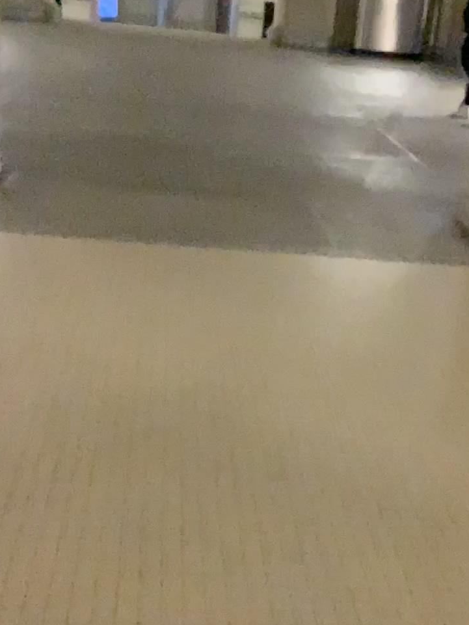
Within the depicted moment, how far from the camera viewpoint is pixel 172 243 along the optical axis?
461cm

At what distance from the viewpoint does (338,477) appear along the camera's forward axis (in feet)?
8.69

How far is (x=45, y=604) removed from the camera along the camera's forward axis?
203 centimetres

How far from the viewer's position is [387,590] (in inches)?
85.2

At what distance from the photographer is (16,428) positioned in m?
2.76

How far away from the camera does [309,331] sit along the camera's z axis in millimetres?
3685

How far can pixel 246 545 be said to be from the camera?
2299 mm

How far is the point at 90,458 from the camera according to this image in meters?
2.64

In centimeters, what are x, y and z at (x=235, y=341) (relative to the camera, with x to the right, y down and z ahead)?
(1, 10, 352)

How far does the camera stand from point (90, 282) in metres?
3.97
